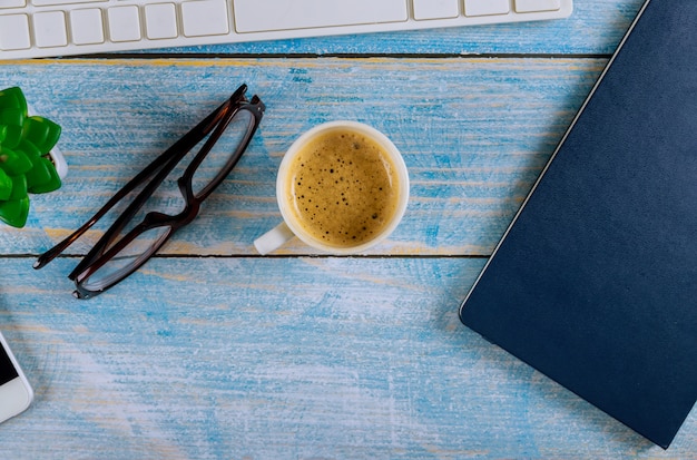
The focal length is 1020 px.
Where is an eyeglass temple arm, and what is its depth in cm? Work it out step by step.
Location: (134, 183)
Edges: (33, 267), (236, 91)
Span in pixels = √((236 - 33)² + (267 - 91)²) = 269 px
Actual span ≈ 13.6 cm
Depth = focal length × actual span / span in pixels = 1020 × 13.6 / 269 = 51.6 cm
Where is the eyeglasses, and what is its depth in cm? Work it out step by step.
Location: (149, 209)
Edges: (74, 294), (261, 100)
Span in pixels = √((261 - 74)² + (294 - 100)²) = 269 px
Actual span ≈ 14.1 cm
Depth = focal length × actual span / span in pixels = 1020 × 14.1 / 269 = 53.5 cm
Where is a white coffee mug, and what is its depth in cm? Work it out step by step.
Location: (294, 223)
Edges: (254, 245), (398, 150)
Span in pixels = √((398 - 254)² + (245 - 150)²) = 173 px
Actual span ≈ 8.5 cm
Depth = focal length × actual span / span in pixels = 1020 × 8.5 / 173 = 50.1 cm
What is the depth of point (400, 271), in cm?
54.6
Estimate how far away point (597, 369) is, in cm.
53.4
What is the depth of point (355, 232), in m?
0.517
